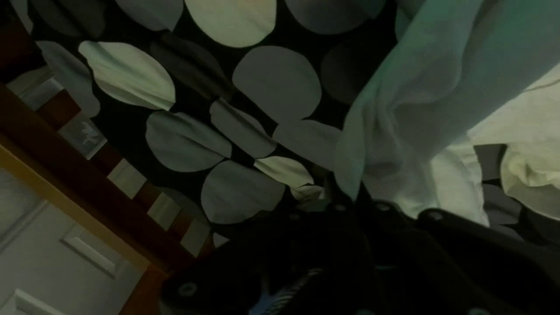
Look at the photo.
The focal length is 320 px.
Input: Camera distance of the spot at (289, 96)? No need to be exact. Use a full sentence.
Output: The spot at (289, 96) sits 14 inches from the camera.
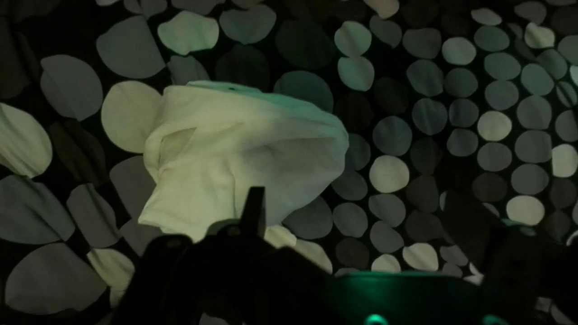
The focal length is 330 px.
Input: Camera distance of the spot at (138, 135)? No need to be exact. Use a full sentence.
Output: The spot at (138, 135) sits 18 inches from the camera.
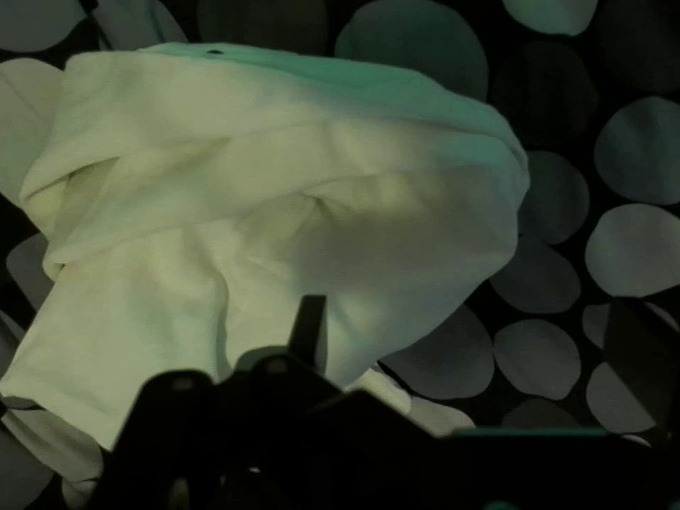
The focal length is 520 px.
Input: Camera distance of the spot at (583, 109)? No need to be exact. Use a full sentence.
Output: The spot at (583, 109) sits 10 inches from the camera.
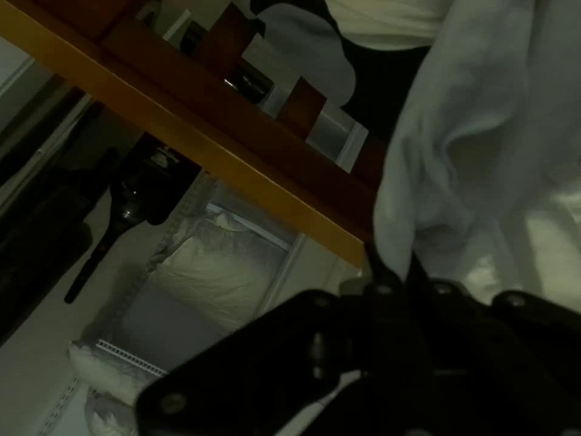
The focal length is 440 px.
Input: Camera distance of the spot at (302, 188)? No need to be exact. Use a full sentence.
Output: The spot at (302, 188) sits 16 inches from the camera.
